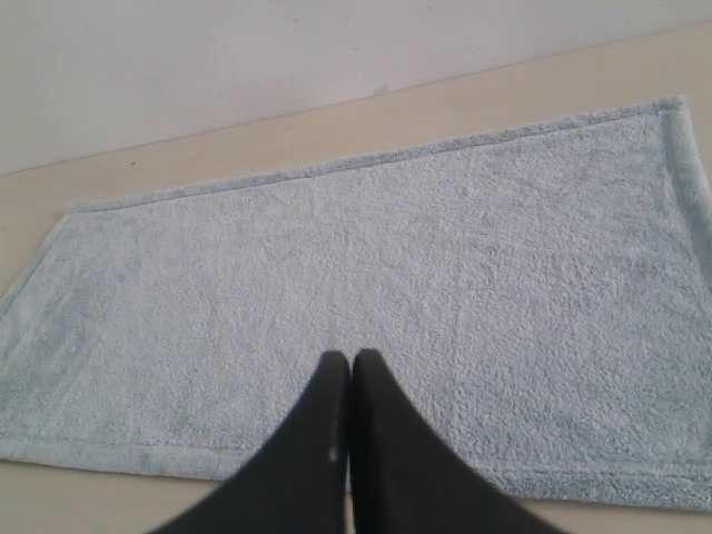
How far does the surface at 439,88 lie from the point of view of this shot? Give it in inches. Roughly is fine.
26 inches

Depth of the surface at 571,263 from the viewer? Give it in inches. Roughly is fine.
16 inches

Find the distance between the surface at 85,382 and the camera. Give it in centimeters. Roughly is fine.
52 centimeters

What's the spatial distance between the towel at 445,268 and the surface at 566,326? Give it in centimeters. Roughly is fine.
11 centimeters

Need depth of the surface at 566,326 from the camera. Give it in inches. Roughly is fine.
15 inches

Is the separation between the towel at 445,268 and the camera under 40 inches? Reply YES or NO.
YES

